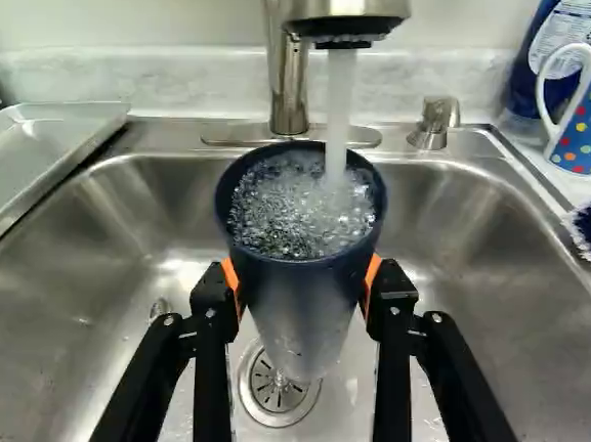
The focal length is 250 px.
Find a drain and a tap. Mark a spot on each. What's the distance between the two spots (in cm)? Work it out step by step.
Drain: at (278, 401), depth ≈ 32.1 cm
Tap: at (428, 135), depth ≈ 33.2 cm
Offset across the image ≈ 40.7 cm
Depth offset = 33.2 - 32.1 = 1.1 cm
Distance = √(offset across the image² + depth offset²) = √(40.7² + 1.1²) = 40.7 cm
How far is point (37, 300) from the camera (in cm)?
26.0
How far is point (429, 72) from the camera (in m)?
0.360
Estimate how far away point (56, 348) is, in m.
0.273
